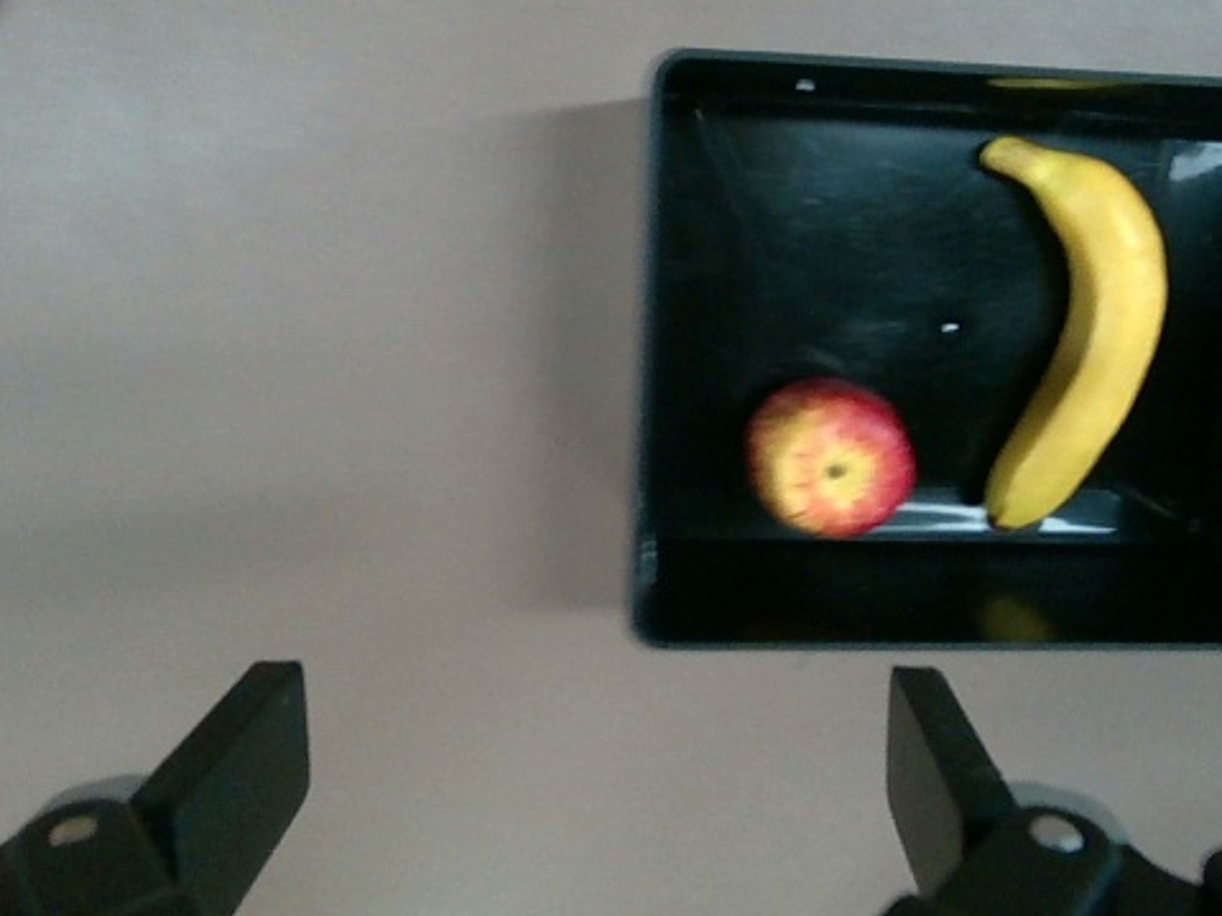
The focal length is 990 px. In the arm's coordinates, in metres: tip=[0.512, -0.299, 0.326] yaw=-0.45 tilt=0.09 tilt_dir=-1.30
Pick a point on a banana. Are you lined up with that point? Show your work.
Banana: pixel (1100, 218)
Spot straight below the gripper: (598, 369)
Gap right in the picture ≈ 0.234 m
Gap up in the picture ≈ 0.071 m
Picture right, in the arm's axes = (cos(yaw), sin(yaw)) = (cos(-0.45), sin(-0.45)) = (0.900, -0.435)
Picture up, in the arm's axes = (-sin(yaw), cos(yaw)) = (0.435, 0.900)
Move = gap right * picture right + gap up * picture up = 0.234 * (0.900, -0.435) + 0.071 * (0.435, 0.900) = (0.241, -0.038) m
Goal = tip + move = (0.512, -0.299) + (0.241, -0.038) = (0.753, -0.337) m
Distance to move = sqrt(0.241^2 + (-0.038)^2) = 0.244 m
Lined up (within 0.02 m)? 0.244 >= 0.02, so no
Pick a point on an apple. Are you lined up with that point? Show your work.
Apple: pixel (830, 450)
Spot straight below the gripper: (598, 369)
Gap right in the picture ≈ 0.101 m
Gap up in the picture ≈ -0.028 m
Picture right, in the arm's axes = (cos(yaw), sin(yaw)) = (cos(-0.45), sin(-0.45)) = (0.900, -0.435)
Picture up, in the arm's axes = (-sin(yaw), cos(yaw)) = (0.435, 0.900)
Move = gap right * picture right + gap up * picture up = 0.101 * (0.900, -0.435) + (-0.028) * (0.435, 0.900) = (0.079, -0.069) m
Goal = tip + move = (0.512, -0.299) + (0.079, -0.069) = (0.591, -0.368) m
Distance to move = sqrt(0.079^2 + (-0.069)^2) = 0.105 m
Lined up (within 0.02 m)? 0.105 >= 0.02, so no
